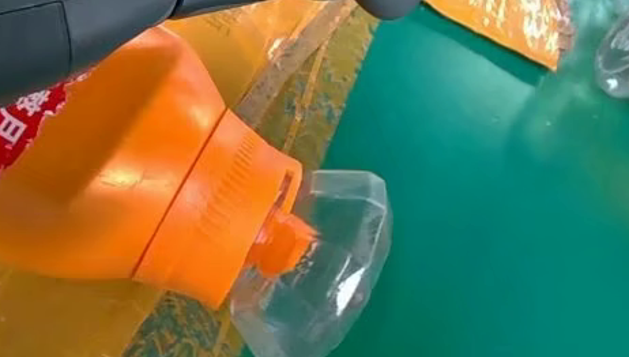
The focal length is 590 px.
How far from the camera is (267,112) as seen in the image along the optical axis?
0.236m

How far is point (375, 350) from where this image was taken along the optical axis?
21.6 centimetres

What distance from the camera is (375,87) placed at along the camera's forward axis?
266 millimetres

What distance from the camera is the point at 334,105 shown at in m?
0.252

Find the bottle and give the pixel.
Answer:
(113, 176)
